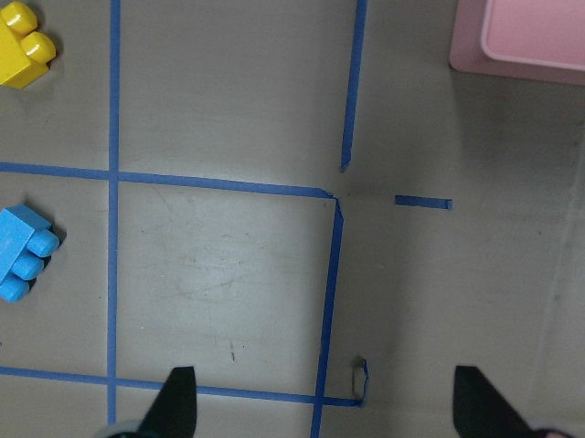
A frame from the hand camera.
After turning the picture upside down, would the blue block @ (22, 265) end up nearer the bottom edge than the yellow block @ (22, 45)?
No
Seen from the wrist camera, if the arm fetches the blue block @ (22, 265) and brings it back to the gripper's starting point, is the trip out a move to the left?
Yes
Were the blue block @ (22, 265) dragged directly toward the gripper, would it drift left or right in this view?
Right
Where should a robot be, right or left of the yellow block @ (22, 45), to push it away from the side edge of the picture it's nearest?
Left
